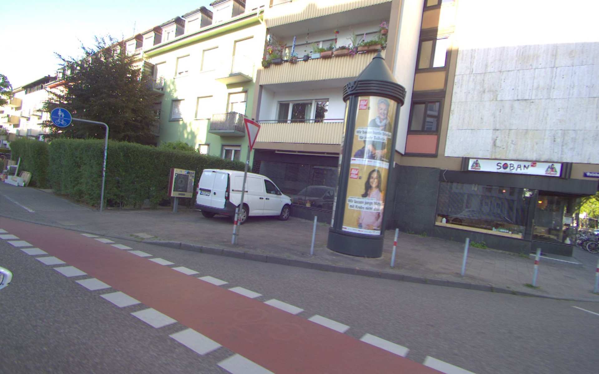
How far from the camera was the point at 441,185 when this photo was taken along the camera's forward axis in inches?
537

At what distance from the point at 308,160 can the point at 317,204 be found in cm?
357

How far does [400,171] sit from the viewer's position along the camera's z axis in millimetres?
14607

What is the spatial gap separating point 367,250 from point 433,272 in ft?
5.35

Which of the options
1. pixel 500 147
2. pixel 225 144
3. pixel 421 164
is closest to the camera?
pixel 500 147

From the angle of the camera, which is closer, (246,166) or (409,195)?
(409,195)

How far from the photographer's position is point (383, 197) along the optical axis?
8.12 meters

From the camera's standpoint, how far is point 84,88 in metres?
19.4

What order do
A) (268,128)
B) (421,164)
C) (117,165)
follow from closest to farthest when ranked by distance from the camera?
(117,165)
(421,164)
(268,128)

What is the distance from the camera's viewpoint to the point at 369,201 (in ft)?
26.1

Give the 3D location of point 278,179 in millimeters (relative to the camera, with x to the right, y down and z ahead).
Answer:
(-1276, -865, 17426)

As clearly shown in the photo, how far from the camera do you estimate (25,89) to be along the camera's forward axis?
49.0 m

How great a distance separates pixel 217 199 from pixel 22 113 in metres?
53.4

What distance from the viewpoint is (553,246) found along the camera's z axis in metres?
12.9

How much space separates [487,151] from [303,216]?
8.20 metres

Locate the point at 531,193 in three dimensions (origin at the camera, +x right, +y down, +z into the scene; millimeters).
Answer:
(8951, -60, 11937)

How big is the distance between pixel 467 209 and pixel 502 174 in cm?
185

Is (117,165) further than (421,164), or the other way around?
(421,164)

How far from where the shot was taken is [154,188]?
12268 mm

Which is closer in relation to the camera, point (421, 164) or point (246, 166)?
point (421, 164)

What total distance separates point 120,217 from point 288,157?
760 centimetres

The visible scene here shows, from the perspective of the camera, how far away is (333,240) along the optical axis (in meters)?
8.25

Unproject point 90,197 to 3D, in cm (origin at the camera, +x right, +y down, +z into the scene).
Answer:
(-797, 7, 1162)
